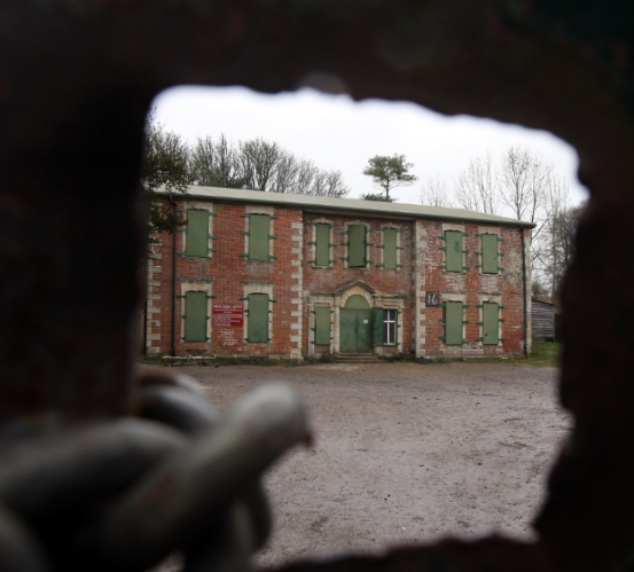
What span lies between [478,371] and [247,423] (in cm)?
1614

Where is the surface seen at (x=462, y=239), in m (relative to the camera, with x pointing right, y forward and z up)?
(5.73, 19.78, 1.84)

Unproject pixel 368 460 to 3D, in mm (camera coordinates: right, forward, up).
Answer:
(570, 5485, -1923)

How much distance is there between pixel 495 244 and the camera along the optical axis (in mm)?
20154

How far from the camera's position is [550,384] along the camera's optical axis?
40.5 ft

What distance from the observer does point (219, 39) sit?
537 millimetres

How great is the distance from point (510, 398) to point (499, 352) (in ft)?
33.0

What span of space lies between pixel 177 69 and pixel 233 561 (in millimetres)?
462

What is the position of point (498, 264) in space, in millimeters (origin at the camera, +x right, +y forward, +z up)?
(7291, 20100, 872)

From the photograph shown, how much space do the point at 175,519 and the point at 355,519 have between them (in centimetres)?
384

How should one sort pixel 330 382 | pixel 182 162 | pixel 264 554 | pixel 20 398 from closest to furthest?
1. pixel 20 398
2. pixel 264 554
3. pixel 330 382
4. pixel 182 162

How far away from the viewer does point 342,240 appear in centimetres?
1875

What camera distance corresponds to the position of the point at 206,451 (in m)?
0.41

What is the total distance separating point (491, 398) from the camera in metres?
10.1

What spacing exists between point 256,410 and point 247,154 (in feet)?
105

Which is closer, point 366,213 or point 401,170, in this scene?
point 366,213

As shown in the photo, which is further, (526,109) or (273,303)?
(273,303)

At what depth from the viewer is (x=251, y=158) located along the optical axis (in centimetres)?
3129

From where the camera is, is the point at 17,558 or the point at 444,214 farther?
the point at 444,214

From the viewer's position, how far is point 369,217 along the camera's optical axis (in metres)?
19.0

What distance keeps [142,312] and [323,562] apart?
57.2ft

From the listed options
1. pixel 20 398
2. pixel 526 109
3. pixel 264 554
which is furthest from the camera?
pixel 264 554

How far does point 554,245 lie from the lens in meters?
30.2
